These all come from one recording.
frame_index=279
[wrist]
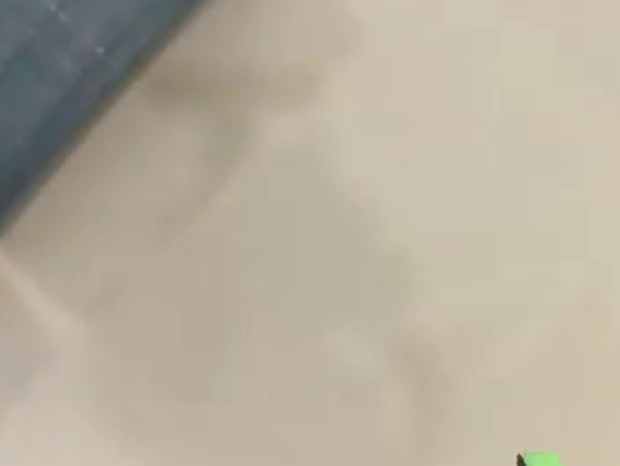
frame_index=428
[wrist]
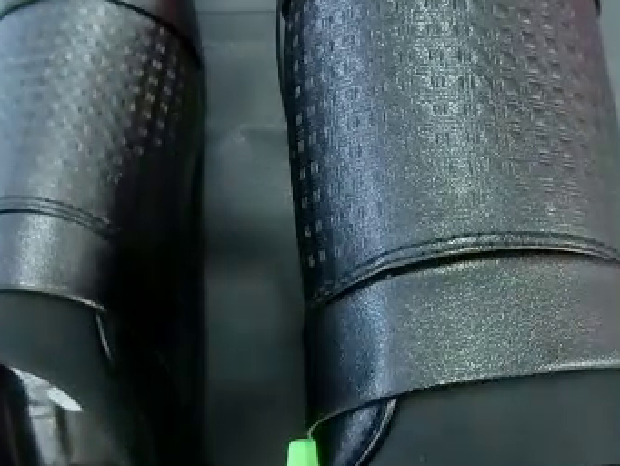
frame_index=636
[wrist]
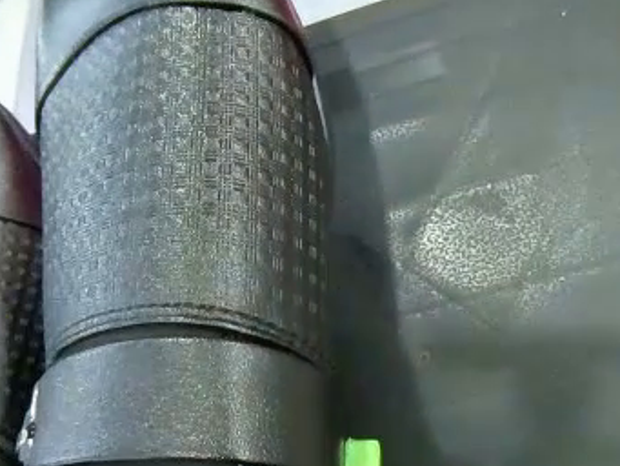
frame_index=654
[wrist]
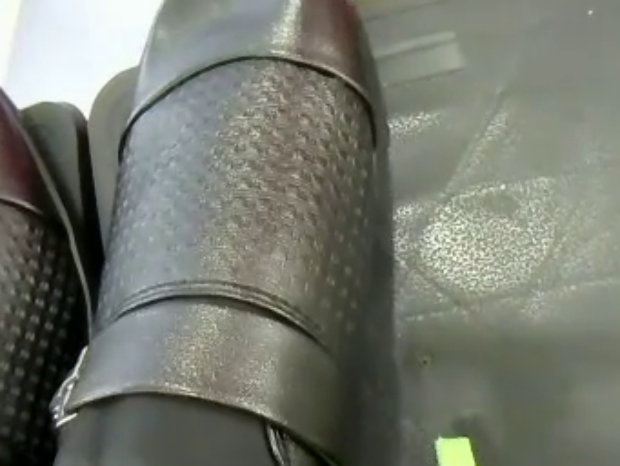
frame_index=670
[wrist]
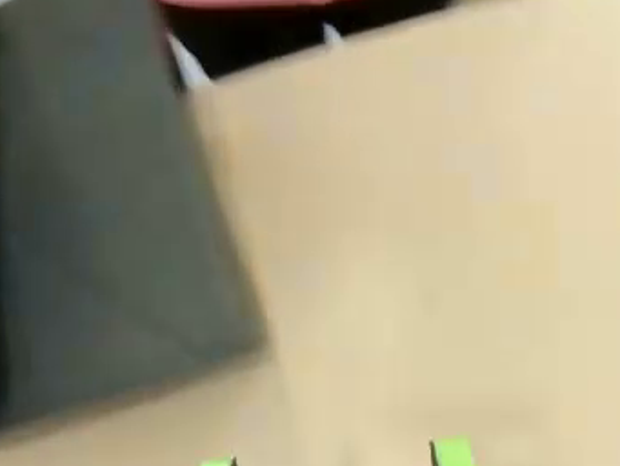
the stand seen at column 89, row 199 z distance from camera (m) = 0.334
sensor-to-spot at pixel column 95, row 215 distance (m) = 0.332
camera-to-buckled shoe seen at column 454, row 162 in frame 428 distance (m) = 0.115
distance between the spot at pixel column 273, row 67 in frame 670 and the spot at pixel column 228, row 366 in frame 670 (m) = 0.207
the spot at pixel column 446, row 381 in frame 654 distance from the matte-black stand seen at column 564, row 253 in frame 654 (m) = 0.055
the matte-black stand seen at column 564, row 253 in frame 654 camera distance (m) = 0.194
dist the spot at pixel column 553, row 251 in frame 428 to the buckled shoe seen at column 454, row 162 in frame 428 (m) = 0.023
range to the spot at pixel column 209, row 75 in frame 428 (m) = 0.226
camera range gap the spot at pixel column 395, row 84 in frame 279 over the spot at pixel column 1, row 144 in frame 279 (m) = 0.072
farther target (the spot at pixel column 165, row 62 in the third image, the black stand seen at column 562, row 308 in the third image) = black stand seen at column 562, row 308 in the third image
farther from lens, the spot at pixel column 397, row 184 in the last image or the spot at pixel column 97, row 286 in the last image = spot at pixel column 397, row 184 in the last image
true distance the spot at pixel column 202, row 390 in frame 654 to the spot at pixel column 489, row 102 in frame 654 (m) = 0.131
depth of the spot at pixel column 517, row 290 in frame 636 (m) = 0.206
